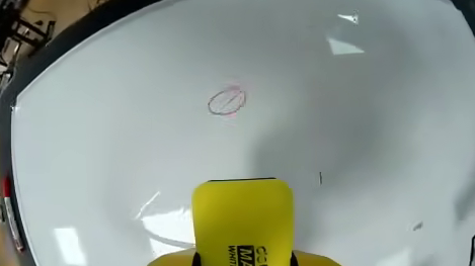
<question>Set the gripper width for the red circle at [227, 101]: how wide is it?</question>
<answer>3.4 cm.</answer>
<question>Which of these two is further from the camera: the yellow eraser at [242, 228], the red circle at [227, 101]?</question>
<answer>The red circle.</answer>
